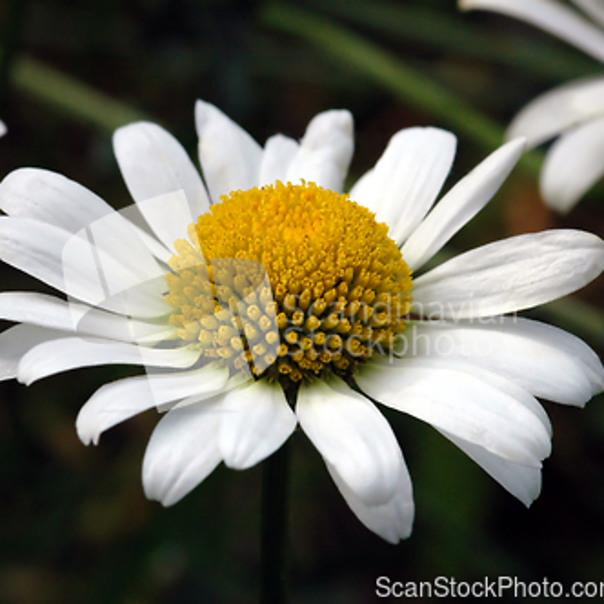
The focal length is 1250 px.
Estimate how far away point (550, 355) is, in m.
0.084
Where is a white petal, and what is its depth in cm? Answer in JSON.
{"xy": [62, 317], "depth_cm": 8.4}
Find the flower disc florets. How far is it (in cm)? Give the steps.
Position in the image: (288, 282)
Opposite edges: (166, 277), (412, 288)
Size in pixels = √((412 - 166)² + (288 - 277)²) = 246 px
Real size ≈ 1.7 cm
Depth = focal length × real size / size in pixels = 1250 × 1.7 / 246 = 8.6 cm
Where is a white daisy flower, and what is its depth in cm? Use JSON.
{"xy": [293, 304], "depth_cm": 8.8}
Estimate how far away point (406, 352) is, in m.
0.090
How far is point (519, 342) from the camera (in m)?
0.086
